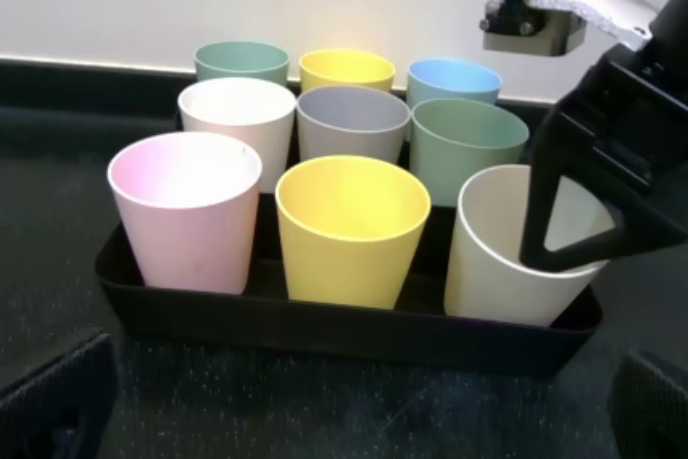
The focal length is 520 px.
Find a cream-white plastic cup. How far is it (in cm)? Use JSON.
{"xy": [497, 271], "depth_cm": 25.3}
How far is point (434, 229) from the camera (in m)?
0.329
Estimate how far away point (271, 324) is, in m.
0.271
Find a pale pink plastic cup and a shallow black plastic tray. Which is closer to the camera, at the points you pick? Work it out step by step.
Pale pink plastic cup: pixel (186, 211), depth ≈ 24.1 cm
Shallow black plastic tray: pixel (314, 329), depth ≈ 27.2 cm
Depths: 24.1 < 27.2
Answer: pale pink plastic cup
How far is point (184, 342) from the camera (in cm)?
28.5
